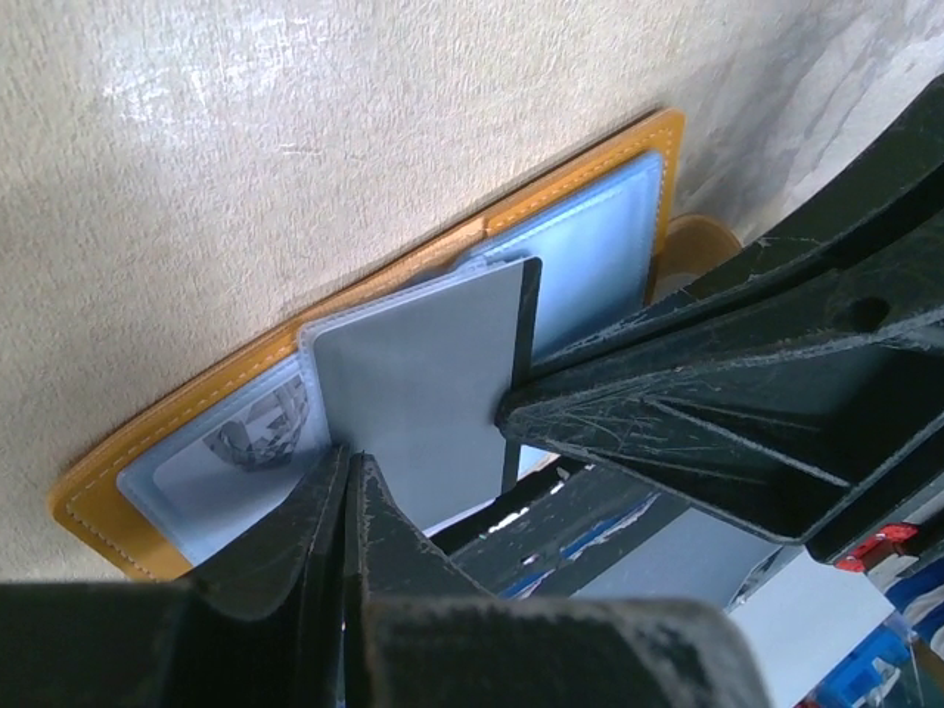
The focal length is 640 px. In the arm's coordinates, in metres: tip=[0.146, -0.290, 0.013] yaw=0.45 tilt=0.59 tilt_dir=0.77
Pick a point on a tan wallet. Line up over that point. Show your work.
Tan wallet: pixel (89, 505)
Going straight down, the gripper lands at: (335, 446)
Error right in the image ≈ -0.054 m
Error up in the image ≈ 0.016 m (measured in the arm's xy plane; from this camera angle, the point appears below the landing spot)
Image right, in the arm's axes = (cos(yaw), sin(yaw)) = (cos(0.45), sin(0.45)) = (0.900, 0.435)
Image up, in the arm's axes = (-sin(yaw), cos(yaw)) = (-0.435, 0.900)
Move = error right × image right + error up × image up = -0.054 × (0.900, 0.435) + 0.016 × (-0.435, 0.900) = (-0.056, -0.009) m
Target = tip + move = (0.146, -0.290) + (-0.056, -0.009) = (0.090, -0.299) m
Length of the move = √((-0.056)² + (-0.009)²) = 0.057 m
Lined up already (within 0.02 m)? 0.057 ≥ 0.02, so no
